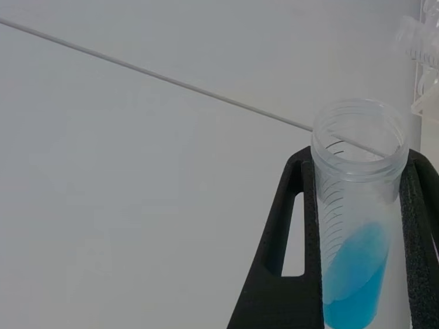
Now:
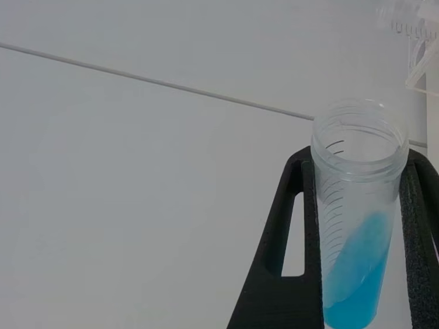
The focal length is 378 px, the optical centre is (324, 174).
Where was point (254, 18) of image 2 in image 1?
[258, 19]
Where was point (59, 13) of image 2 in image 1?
out of view
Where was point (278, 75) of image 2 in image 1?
[279, 80]
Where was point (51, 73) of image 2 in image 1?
[38, 53]
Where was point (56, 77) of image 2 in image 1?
[44, 57]
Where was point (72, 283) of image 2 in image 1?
[46, 283]
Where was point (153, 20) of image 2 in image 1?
[153, 8]
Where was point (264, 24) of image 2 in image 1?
[268, 26]
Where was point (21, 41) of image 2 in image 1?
[7, 14]
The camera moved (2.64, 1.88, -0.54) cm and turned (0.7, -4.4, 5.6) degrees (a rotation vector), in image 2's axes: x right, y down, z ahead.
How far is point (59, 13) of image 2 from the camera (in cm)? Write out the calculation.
Match in image 1: out of view, so can't triangulate
Estimated depth ≈ 42.9 cm
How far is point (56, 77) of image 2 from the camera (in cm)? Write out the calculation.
Match in image 1: (44, 57)
Lens distortion: small
With the camera's turn undone = (44, 57) rotated by (-0.7, 4.4, -5.6) degrees = (78, 93)
Disparity in x = 78 − 56 = 22 px
Pixels from centre = 78 − 324 = -246 px
Depth = (focal length × move right − pixels from centre × move ahead) ÷ disparity = (378 × 2.64 − (-246) × (-0.54)) ÷ 22 = (997.92 − 132.84) ÷ 22 = 865.08 ÷ 22 = 39.3 cm
